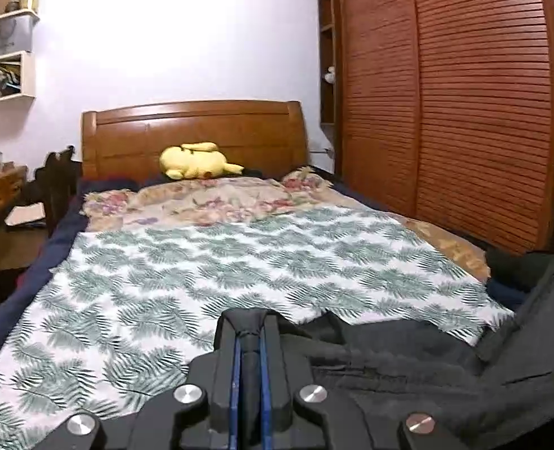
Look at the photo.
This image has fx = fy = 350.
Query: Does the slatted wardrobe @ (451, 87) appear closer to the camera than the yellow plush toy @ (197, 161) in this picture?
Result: Yes
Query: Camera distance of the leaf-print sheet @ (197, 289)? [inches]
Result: About 33.9 in
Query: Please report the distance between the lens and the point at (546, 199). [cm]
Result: About 84.1 cm
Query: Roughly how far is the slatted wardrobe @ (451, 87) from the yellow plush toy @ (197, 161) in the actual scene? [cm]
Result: About 138.4 cm
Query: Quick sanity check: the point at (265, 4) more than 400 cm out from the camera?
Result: No
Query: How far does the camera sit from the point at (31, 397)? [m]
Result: About 0.430 m
